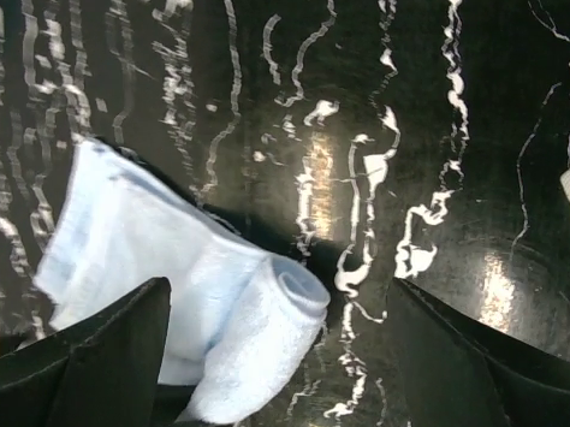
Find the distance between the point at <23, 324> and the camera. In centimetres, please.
The point at <23, 324> sits about 48 cm away.
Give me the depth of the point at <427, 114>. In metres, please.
Its depth is about 0.27 m.
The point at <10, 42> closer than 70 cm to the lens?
Yep.
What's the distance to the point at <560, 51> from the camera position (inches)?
9 in.
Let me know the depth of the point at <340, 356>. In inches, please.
Depth: 13 in.
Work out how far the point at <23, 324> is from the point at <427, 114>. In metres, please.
~0.44 m
